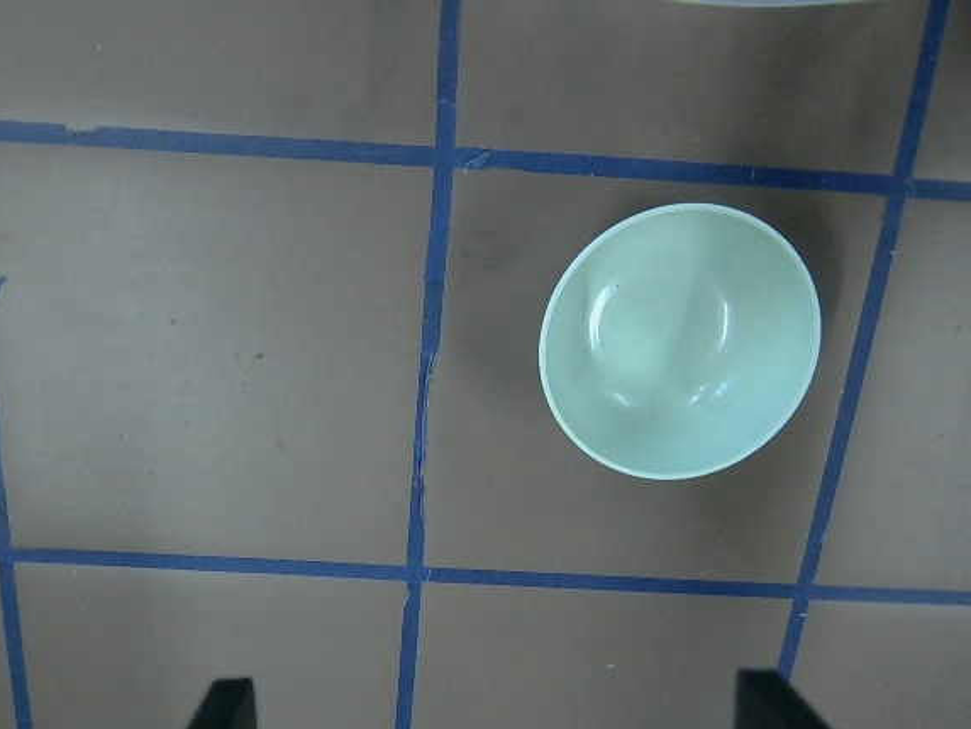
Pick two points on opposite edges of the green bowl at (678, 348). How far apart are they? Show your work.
Real size ≈ 13.6 cm
Opposite edges: (550, 406), (809, 277)
Size in pixels = √((809 - 550)² + (406 - 277)²) = 289 px
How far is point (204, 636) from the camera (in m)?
0.491
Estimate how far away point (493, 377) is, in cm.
44.1
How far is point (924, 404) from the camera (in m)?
0.447
